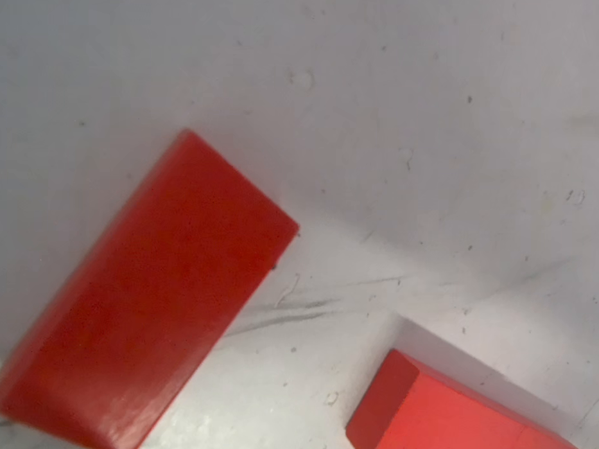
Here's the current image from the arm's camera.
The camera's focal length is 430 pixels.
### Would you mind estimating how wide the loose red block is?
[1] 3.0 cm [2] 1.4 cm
1

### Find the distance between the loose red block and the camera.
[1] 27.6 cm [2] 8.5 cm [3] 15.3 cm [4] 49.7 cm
2

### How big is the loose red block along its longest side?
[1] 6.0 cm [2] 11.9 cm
1

